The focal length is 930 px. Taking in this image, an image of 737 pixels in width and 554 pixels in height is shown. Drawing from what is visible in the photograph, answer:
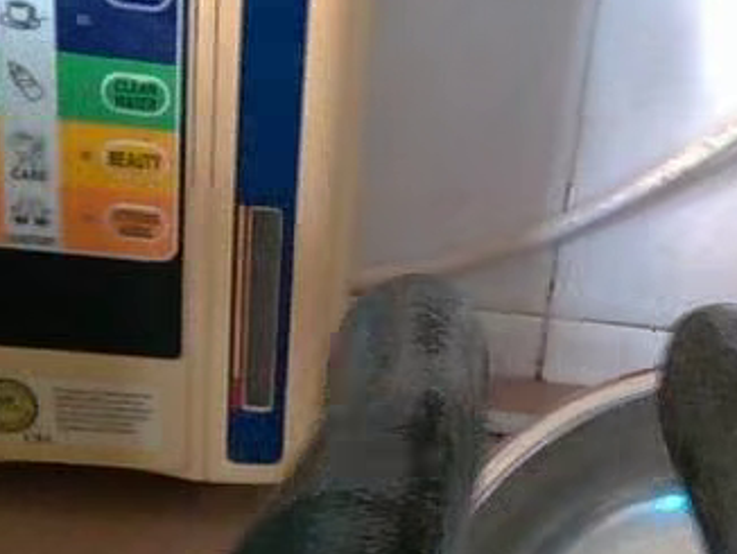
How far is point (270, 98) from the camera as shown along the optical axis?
275mm

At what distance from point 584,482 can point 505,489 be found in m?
0.02

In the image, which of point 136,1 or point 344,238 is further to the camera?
point 344,238

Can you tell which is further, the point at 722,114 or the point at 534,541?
the point at 722,114

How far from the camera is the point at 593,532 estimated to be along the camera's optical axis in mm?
200

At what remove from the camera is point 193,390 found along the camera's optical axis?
0.994 ft

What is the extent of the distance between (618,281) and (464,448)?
40.0 centimetres

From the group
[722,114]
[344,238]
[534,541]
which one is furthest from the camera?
[722,114]

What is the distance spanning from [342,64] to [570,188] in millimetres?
201

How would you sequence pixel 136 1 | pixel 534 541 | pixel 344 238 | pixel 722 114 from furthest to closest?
1. pixel 722 114
2. pixel 344 238
3. pixel 136 1
4. pixel 534 541

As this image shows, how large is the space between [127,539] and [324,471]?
0.28 meters

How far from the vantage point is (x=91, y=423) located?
0.31 m

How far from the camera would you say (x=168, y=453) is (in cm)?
31.0

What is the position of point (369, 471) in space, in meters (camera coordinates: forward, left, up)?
(0.065, 0.000, -0.014)

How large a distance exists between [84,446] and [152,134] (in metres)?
0.11

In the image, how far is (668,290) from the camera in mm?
454

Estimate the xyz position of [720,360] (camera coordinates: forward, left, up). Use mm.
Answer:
(83, -34, -8)

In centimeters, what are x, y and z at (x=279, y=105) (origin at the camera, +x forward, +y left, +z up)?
(27.5, 2.6, 5.1)

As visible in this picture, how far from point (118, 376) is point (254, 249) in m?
0.06

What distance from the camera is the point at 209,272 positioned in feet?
0.95

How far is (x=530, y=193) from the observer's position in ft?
1.47

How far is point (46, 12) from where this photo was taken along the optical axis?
0.883 feet

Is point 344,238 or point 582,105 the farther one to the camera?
point 582,105
